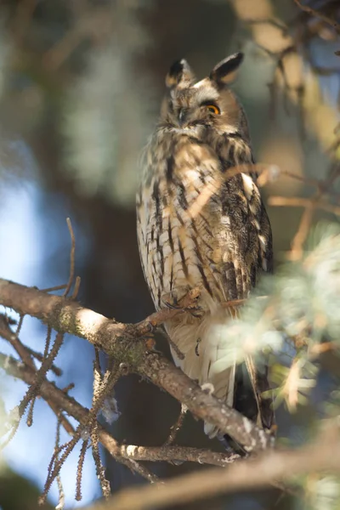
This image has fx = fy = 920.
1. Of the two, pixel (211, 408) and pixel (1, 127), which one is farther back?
Pixel (1, 127).
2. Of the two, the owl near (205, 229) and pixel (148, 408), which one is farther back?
Pixel (148, 408).
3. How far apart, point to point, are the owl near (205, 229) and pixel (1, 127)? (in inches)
Approx. 9.2 inches.
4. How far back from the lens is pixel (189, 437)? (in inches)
Approx. 40.3 inches.
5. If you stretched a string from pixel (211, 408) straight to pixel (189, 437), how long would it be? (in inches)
Approx. 16.2 inches.
